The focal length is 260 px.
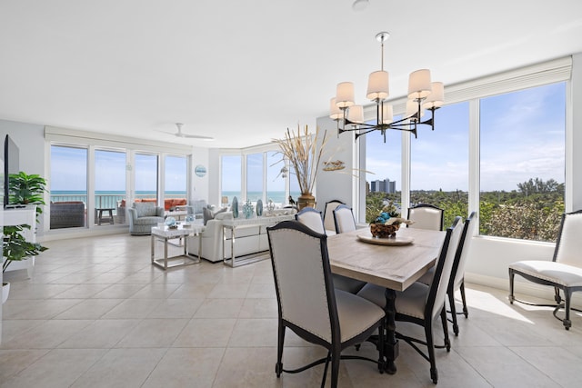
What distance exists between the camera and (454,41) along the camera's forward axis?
2.41m

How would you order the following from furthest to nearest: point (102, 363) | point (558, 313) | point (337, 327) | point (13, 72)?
point (13, 72) → point (558, 313) → point (102, 363) → point (337, 327)

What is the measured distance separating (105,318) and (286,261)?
201 cm

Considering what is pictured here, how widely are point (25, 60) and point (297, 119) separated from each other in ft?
12.7

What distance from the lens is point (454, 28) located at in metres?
2.21

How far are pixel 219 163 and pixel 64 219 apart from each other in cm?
430

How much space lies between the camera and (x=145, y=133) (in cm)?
634

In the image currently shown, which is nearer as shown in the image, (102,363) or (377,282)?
(377,282)

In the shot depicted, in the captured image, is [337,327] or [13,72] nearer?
[337,327]

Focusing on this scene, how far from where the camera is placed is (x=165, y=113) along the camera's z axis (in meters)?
4.75

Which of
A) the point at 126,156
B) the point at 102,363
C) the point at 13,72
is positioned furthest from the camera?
the point at 126,156

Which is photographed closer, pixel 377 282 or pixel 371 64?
pixel 377 282

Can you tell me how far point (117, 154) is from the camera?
680 centimetres

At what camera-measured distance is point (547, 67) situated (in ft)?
9.16

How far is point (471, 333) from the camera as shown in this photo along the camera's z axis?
81.9 inches

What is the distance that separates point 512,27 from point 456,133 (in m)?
1.60

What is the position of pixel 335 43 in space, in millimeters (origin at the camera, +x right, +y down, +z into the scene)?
(423, -1447, 2449)

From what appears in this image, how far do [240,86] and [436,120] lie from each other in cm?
292

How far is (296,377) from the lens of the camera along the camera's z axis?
1.59 m

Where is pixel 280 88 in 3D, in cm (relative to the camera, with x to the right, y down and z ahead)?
(-15, -149, 360)

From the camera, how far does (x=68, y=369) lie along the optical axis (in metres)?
1.65

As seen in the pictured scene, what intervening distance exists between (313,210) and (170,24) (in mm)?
2095

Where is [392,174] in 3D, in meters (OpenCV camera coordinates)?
(1.70, -0.32, 4.29)
